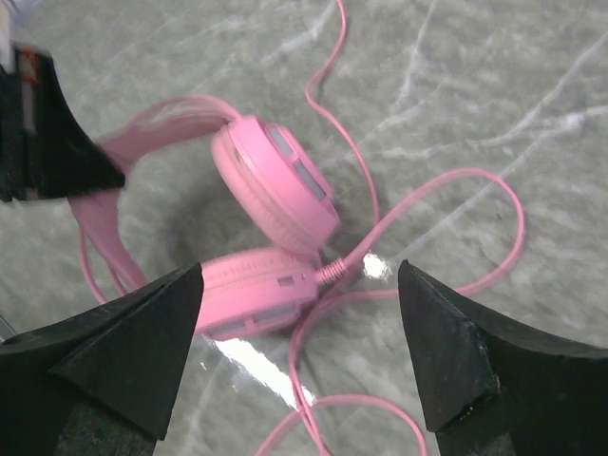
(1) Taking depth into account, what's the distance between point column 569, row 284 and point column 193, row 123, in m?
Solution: It's about 0.305 meters.
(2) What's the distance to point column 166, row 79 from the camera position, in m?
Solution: 0.444 meters, roughly.
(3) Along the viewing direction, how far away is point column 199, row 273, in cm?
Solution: Depth: 14.5 centimeters.
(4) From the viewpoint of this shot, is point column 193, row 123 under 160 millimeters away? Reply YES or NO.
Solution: NO
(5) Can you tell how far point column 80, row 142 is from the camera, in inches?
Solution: The camera is 11.0 inches from point column 80, row 142.
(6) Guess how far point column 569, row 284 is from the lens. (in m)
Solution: Around 0.269 meters.
